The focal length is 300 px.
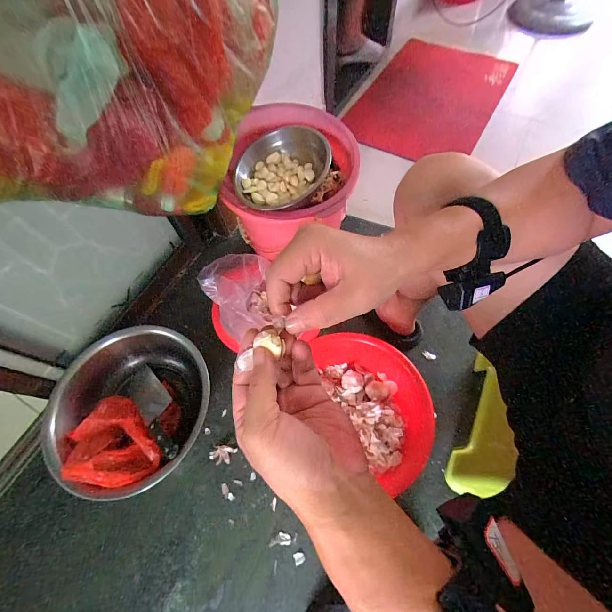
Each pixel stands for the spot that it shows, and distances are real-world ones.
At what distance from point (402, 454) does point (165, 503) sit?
55.4cm

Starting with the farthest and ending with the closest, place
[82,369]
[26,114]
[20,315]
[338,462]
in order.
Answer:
[82,369] > [20,315] > [26,114] > [338,462]

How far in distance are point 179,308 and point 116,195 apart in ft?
1.64

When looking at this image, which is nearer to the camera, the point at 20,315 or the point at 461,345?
the point at 20,315

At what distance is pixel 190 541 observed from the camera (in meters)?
0.66

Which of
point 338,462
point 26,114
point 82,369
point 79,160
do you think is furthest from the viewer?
point 82,369

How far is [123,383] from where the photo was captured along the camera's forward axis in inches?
31.05

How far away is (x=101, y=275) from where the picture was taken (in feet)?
2.46

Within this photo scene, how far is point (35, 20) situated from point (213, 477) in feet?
2.71

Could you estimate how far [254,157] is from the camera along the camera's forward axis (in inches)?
27.90

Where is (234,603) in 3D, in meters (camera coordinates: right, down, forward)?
(-0.146, 0.606, 0.610)

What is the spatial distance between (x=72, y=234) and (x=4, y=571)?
0.70 metres

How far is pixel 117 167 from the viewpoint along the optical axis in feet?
1.47

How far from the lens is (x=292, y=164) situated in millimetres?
688

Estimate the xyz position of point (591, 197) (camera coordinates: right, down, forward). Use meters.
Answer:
(0.290, -0.110, 0.304)

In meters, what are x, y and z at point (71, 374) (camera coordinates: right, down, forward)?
(-0.589, 0.172, 0.754)

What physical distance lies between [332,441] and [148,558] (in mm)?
707

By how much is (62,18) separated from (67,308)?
0.56 metres

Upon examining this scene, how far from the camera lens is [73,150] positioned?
1.320 ft

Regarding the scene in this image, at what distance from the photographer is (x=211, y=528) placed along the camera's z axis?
66.4 cm

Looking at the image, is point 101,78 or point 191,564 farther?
point 191,564

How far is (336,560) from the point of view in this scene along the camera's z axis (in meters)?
0.18
